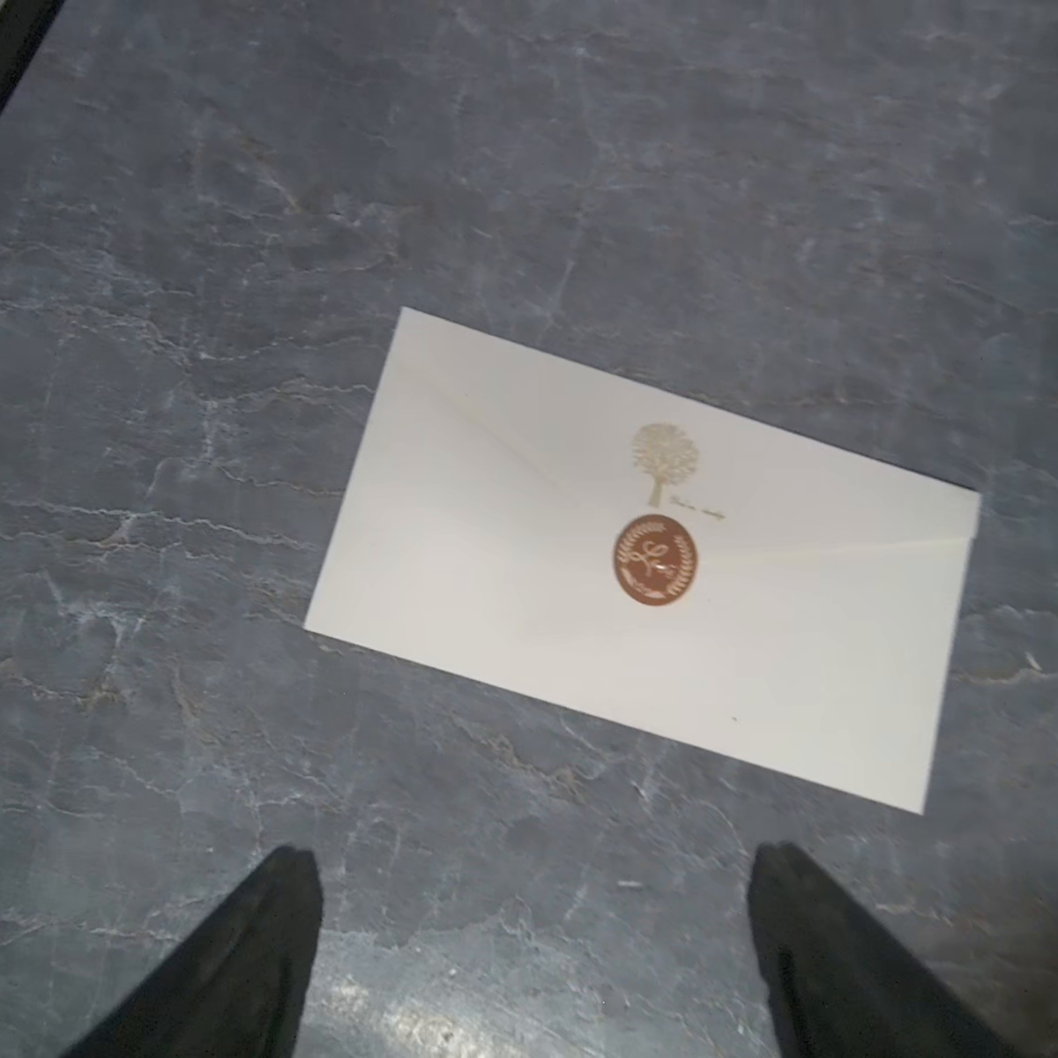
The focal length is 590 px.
> so where's the white envelope relative to the camera? x, y, z please, in millimeters, axes x right, y down, z forward.
(90, 45, 208)
> Please state where the round brown seal is relative to the camera as three numbers (x, y, z) in millimeters, using axes x right, y down, z forward.
(43, 5, 209)
